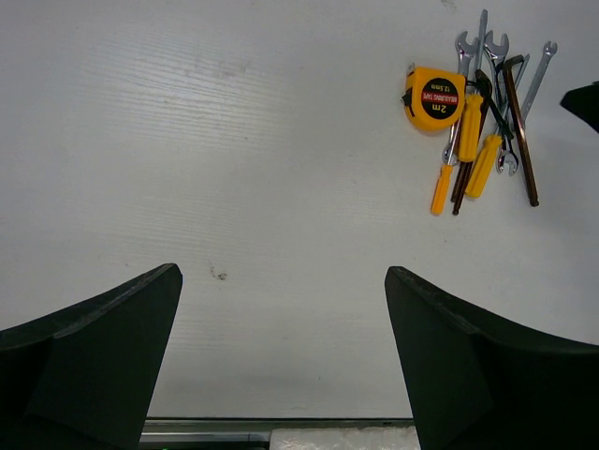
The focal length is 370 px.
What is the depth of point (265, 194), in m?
0.343
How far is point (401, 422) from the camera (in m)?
0.390
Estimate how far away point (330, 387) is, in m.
0.369
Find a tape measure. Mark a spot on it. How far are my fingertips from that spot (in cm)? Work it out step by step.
Where the fingertips would meet: at (282, 272), depth: about 14.9 cm
Tape measure: at (433, 98), depth: about 34.7 cm
Ahead = object depth - fingertip depth = 34.7 - 14.9 = 19.8 cm
Right of the fingertips: about 13.7 cm
Down from the fingertips: about -14.3 cm
Total distance = sqrt(ahead^2 + right^2 + down^2) = sqrt(19.8^2 + 13.7^2 + (-14.3)^2) = 28.0 cm
